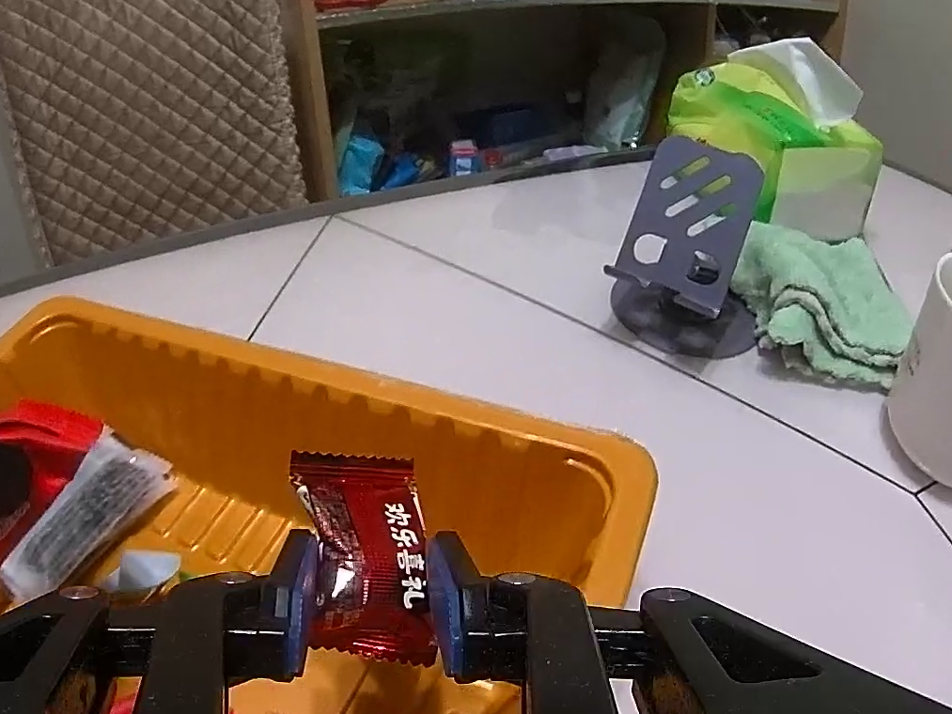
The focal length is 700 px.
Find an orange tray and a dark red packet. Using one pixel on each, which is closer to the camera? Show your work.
Orange tray: pixel (551, 499), depth: about 21.6 cm
Dark red packet: pixel (363, 503), depth: about 14.9 cm
Comparison: 14.9 < 21.6
Answer: dark red packet
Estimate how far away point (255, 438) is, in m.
0.267
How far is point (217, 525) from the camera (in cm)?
28.0
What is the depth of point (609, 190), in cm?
47.0
